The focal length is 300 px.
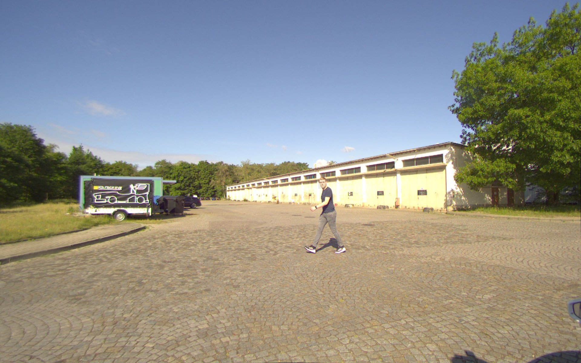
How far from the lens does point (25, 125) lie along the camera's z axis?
5001 centimetres

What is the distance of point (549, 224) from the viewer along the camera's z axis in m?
14.0

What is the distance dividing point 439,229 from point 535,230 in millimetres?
3633

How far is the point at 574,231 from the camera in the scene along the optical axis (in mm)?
11323

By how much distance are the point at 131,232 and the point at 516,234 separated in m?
14.6

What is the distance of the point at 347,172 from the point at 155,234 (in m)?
30.6

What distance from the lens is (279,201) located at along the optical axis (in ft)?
187

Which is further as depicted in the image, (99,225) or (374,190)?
(374,190)

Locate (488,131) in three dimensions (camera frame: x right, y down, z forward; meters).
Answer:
(13.41, -3.45, 20.38)

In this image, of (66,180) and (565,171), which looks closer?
(565,171)

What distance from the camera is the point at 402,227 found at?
1293cm

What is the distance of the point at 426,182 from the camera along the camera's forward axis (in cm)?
2761

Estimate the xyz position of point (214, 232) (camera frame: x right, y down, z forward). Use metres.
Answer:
(-3.01, 1.81, 11.47)

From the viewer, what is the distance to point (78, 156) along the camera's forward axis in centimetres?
7741

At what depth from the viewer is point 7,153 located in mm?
38861

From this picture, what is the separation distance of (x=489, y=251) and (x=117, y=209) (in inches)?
687

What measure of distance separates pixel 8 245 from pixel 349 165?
3450 cm

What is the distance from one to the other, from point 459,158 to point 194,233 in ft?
77.0

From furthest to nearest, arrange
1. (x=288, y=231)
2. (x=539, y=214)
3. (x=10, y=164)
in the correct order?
(x=10, y=164)
(x=539, y=214)
(x=288, y=231)

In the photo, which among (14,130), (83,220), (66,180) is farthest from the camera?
(66,180)

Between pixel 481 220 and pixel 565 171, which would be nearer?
pixel 481 220

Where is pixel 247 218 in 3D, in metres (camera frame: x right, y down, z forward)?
(-2.71, 2.03, 18.13)

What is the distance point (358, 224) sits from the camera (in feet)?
46.7
